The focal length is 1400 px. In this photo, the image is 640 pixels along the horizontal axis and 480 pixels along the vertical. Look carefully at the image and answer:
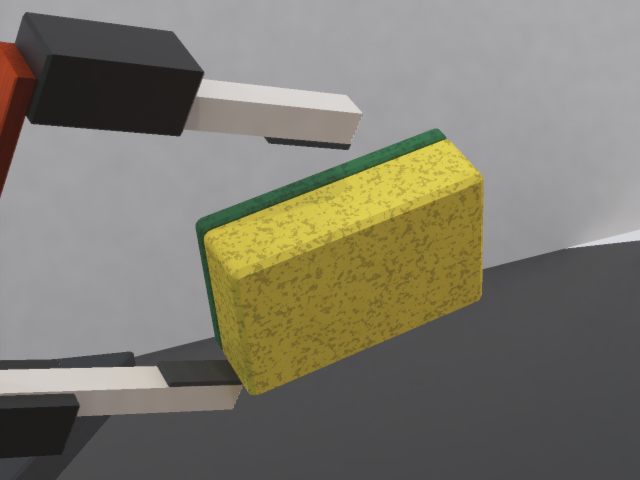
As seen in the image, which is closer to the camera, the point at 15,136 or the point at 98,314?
the point at 15,136

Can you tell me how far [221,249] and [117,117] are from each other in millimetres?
75

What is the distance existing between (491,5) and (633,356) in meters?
1.349

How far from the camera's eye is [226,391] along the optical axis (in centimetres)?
47.6

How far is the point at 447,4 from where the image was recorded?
423.4 centimetres

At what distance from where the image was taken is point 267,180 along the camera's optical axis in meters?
4.140

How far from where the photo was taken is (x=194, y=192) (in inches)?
160.41

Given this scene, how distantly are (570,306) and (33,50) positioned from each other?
11.856 feet

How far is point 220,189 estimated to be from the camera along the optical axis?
409.8 cm

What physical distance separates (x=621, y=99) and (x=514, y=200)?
1.586 feet

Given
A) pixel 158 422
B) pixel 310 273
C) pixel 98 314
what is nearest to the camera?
pixel 310 273

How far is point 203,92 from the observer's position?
397 mm

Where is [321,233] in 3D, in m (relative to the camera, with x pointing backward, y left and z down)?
(-0.441, 0.000, -0.002)

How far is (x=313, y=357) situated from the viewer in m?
0.471

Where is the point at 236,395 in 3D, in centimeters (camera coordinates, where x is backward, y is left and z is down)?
(-48.0, 2.9, 5.3)

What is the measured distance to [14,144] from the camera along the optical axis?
370 mm

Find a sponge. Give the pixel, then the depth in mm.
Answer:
(343, 259), 448 mm
